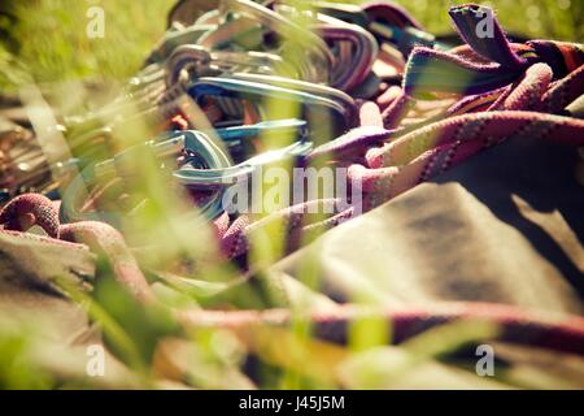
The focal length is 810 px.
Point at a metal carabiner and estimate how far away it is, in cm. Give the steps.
Position in the image: (282, 95)
Edges: (188, 86), (353, 113)
Apparent span = √((353 - 188)² + (113 - 86)²) = 167 px
True span ≈ 9.3 cm
Distance = focal length × true span / apparent span = 810 × 9.3 / 167 = 45.1 cm
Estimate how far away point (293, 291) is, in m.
0.325
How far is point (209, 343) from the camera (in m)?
0.316
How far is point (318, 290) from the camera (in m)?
0.326
